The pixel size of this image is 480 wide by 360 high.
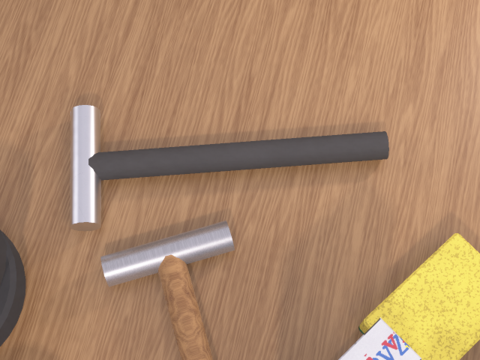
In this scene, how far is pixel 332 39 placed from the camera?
2.387 ft

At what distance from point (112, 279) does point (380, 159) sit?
256 millimetres

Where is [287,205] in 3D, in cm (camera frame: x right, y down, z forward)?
(4.2, 2.2, 67.1)

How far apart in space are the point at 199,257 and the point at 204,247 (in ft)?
0.035

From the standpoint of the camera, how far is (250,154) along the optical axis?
66.1 centimetres

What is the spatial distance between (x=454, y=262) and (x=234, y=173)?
0.205 metres

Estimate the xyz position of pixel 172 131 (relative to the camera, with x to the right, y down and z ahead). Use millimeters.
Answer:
(-63, -45, 697)

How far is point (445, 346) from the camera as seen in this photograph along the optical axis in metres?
0.592

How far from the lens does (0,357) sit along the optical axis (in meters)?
0.629

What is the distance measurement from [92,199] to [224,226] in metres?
0.116

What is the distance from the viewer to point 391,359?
45.4cm

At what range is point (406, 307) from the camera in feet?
1.978

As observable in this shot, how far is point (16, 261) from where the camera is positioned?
24.88 inches

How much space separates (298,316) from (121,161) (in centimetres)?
20.3

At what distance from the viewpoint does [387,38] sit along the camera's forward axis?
72.7cm

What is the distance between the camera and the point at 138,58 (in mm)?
724

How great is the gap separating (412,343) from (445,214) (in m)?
0.130

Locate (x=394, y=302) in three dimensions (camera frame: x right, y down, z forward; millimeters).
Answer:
(124, 98, 605)
